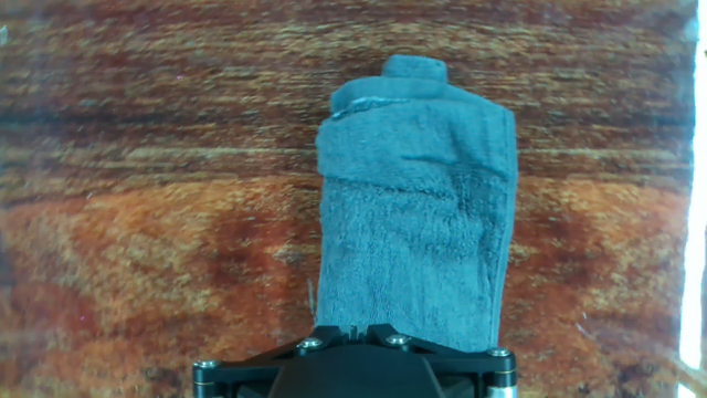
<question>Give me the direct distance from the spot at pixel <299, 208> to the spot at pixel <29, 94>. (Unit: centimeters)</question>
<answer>roughly 20.3 centimeters</answer>
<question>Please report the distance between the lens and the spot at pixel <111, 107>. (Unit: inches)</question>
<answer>Approximately 13.6 inches.</answer>
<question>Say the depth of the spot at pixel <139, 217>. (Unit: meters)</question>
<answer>The camera is 0.350 meters from the spot at pixel <139, 217>.</answer>
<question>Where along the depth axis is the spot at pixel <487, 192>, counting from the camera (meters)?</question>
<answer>Around 0.312 meters.</answer>
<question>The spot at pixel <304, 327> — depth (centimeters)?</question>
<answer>Around 35.6 centimeters.</answer>
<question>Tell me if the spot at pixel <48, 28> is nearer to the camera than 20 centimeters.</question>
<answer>Nope</answer>
